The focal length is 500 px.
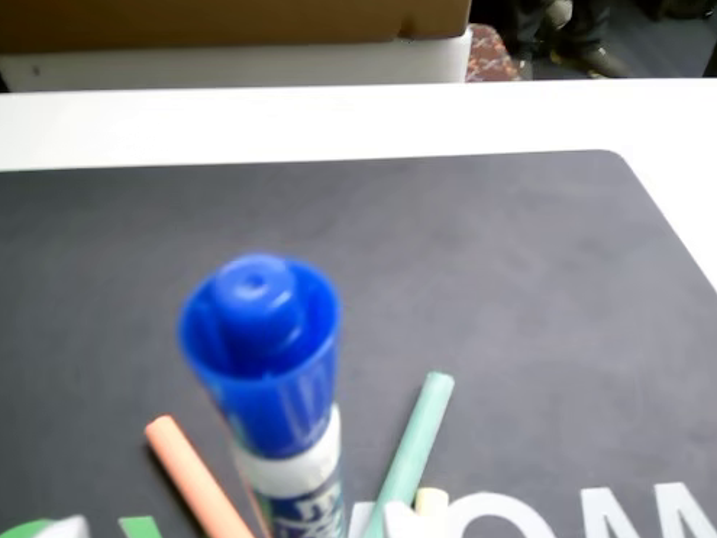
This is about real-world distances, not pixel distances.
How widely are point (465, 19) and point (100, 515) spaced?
40.4cm

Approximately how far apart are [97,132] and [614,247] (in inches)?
10.80

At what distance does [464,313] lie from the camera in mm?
202

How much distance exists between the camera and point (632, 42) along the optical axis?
1.849 metres

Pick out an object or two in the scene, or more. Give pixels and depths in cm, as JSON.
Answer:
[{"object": "marker", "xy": [271, 400], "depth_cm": 5.7}, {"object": "orange stick", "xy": [203, 493], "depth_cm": 14.6}]

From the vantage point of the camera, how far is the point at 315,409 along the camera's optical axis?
6.4cm

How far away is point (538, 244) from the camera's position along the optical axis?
228 millimetres

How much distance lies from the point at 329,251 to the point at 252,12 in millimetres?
250

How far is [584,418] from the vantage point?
172 millimetres

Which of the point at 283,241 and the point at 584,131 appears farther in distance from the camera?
the point at 584,131

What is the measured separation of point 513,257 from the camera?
0.223 metres

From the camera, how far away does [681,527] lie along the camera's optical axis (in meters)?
0.148

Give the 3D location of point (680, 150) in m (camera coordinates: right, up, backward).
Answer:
(0.173, 0.064, -0.277)

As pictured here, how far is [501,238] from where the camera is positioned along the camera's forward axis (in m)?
0.230

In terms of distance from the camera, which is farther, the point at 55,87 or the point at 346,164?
the point at 55,87

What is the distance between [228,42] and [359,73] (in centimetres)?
10.6

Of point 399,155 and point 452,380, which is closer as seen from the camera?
point 452,380

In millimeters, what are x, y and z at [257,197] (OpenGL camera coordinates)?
(-50, 35, -248)
